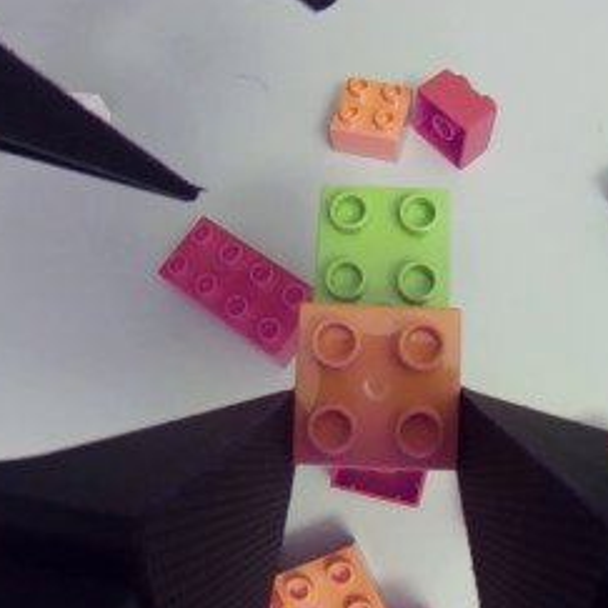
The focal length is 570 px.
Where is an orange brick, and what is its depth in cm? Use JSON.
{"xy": [374, 389], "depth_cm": 10.7}
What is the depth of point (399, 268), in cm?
13.3
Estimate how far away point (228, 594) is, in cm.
6.3
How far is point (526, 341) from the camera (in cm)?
22.6
